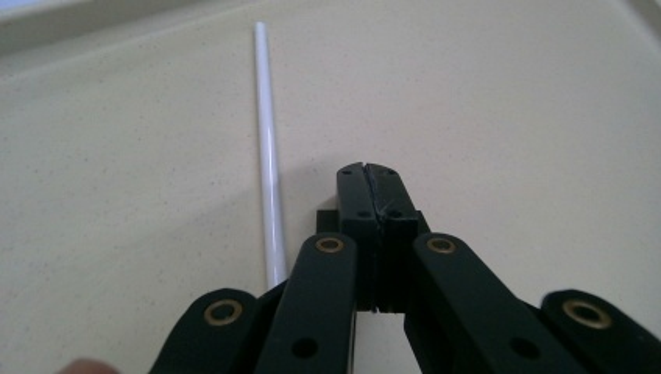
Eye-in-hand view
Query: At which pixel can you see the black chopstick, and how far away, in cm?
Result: No black chopstick visible
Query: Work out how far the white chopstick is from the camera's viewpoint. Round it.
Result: 11 cm
